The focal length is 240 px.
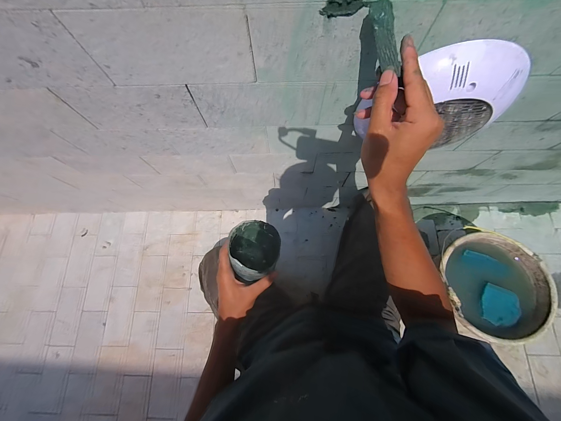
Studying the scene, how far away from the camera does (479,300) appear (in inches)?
25.49

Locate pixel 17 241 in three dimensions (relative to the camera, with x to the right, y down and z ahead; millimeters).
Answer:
(-1103, 131, 992)

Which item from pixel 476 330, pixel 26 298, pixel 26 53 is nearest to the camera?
pixel 26 53

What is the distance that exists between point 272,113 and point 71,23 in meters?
0.260

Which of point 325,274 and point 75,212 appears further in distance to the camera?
point 75,212

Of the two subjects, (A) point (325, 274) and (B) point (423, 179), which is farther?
(A) point (325, 274)

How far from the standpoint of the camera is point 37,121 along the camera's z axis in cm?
42.9

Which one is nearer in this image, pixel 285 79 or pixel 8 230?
pixel 285 79

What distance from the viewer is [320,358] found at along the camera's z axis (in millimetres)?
383

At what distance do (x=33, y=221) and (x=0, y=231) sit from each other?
118 mm

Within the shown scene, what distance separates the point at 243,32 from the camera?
0.267 meters

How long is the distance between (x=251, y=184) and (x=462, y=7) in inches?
21.63

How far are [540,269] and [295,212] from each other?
72.3cm

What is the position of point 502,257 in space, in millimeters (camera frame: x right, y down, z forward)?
(643, 135, 685)

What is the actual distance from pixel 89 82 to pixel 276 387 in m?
0.499

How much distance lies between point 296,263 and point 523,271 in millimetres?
663

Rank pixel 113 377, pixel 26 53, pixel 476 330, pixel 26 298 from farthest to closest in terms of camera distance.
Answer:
pixel 26 298 > pixel 113 377 > pixel 476 330 > pixel 26 53

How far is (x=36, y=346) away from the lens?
0.865 metres

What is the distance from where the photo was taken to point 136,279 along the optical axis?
0.911m

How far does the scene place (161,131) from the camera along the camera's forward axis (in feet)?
1.456

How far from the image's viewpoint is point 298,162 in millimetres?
573

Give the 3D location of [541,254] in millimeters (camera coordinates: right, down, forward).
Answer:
(921, 157, 835)

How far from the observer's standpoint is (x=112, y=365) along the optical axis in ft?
2.740
